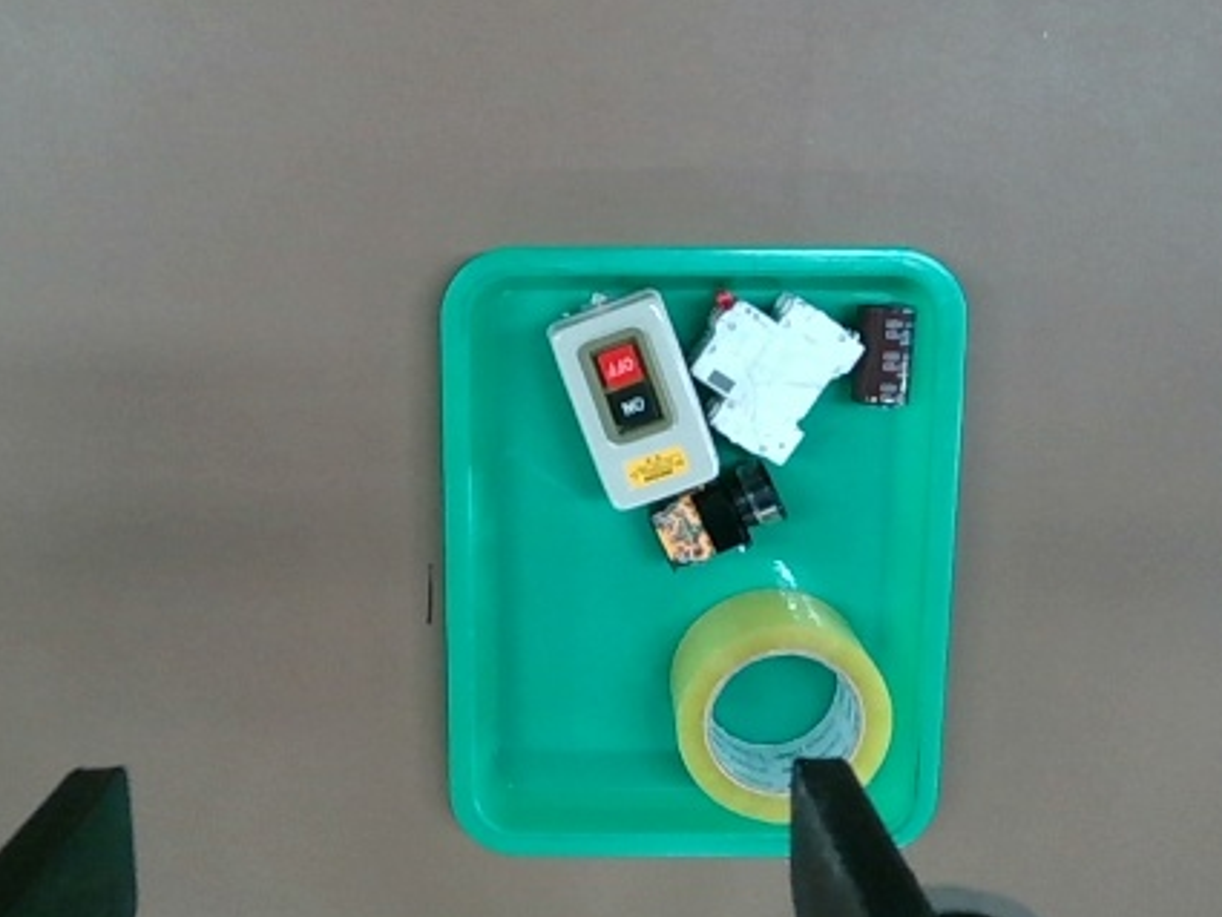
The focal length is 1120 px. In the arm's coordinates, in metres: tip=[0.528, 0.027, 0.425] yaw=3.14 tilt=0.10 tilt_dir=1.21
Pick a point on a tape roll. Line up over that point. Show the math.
Tape roll: pixel (763, 625)
Where the gripper would land: (548, 332)
Gap right in the picture ≈ 0.108 m
Gap up in the picture ≈ -0.148 m
Picture right, in the arm's axes = (cos(yaw), sin(yaw)) = (cos(3.14), sin(3.14)) = (-1.000, 0.002)
Picture up, in the arm's axes = (-sin(yaw), cos(yaw)) = (-0.002, -1.000)
Move = gap right × picture right + gap up × picture up = 0.108 × (-1.000, 0.002) + (-0.148) × (-0.002, -1.000) = (-0.108, 0.148) m
Goal = tip + move = (0.528, 0.027) + (-0.108, 0.148) = (0.420, 0.175) m
Length of the move = √((-0.108)² + 0.148²) = 0.183 m
Lined up already (within 0.02 m)? 0.183 ≥ 0.02, so no
